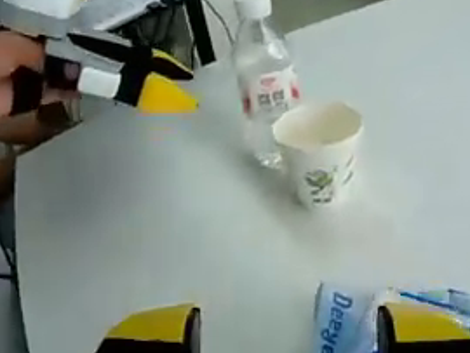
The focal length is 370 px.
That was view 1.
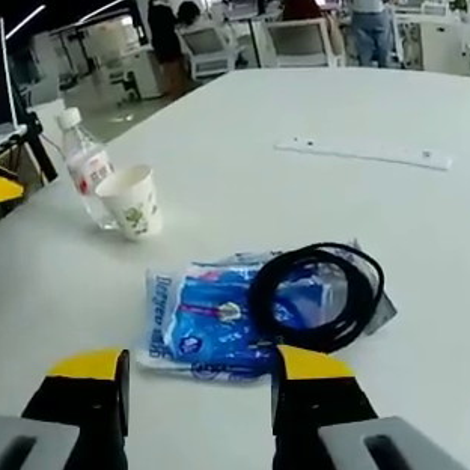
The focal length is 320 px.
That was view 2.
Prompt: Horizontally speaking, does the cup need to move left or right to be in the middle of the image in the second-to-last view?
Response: Left

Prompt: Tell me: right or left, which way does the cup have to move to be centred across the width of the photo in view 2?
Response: Right

